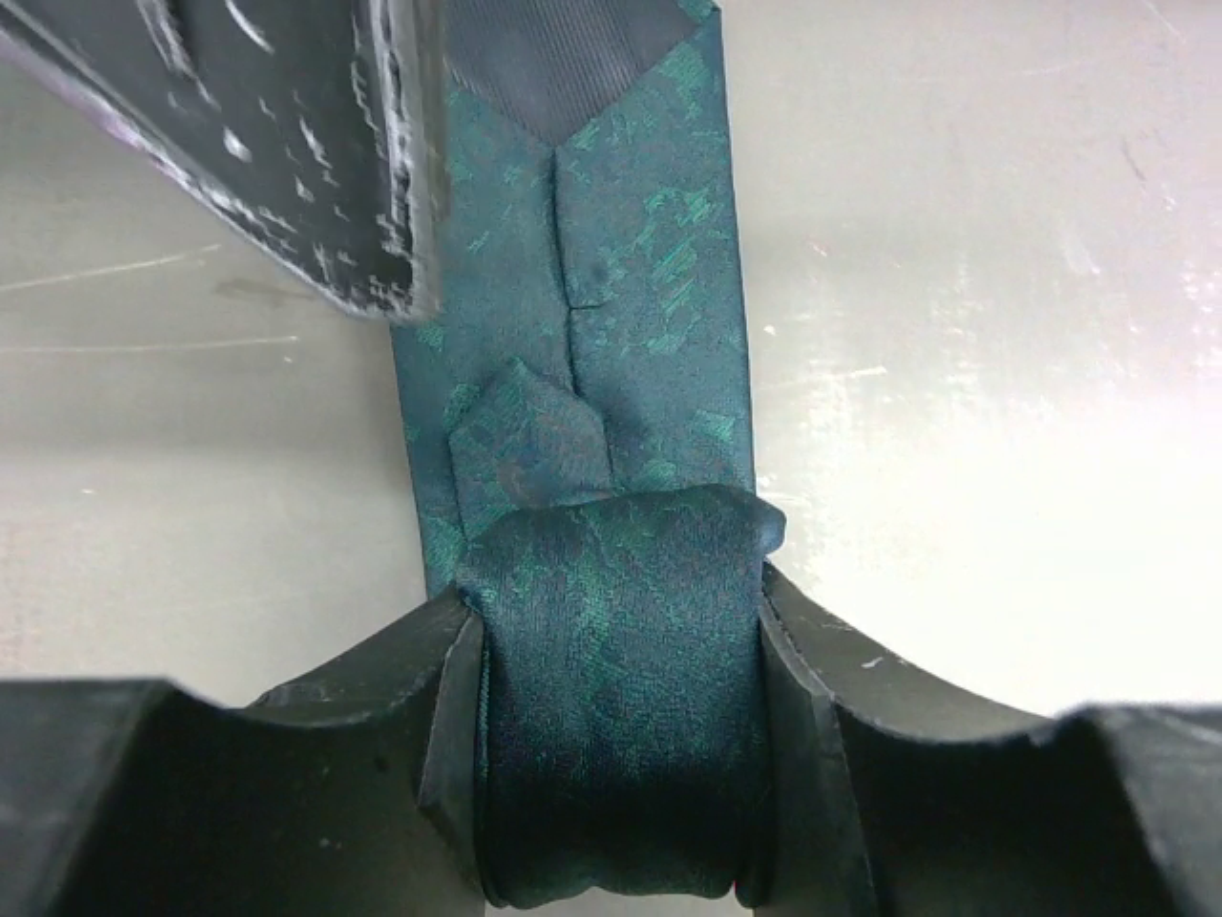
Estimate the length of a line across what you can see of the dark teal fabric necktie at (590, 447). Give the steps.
Physical size ≈ 6.9 cm
Endpoints: (413, 470), (748, 428)
Size in the image = √((748 - 413)² + (470 - 428)²) = 338 px
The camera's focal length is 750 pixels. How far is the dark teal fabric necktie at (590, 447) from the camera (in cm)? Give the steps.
Distance = focal length · physical size / size in the image = 750 · 6.9 / 338 = 15.3 cm
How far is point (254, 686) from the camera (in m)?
0.15
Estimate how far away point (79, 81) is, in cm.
7.4
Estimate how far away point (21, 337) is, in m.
0.16
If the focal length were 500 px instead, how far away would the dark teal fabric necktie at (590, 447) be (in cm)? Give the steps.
Distance = focal length · physical size / size in the image = 500 · 6.9 / 338 = 10.2 cm
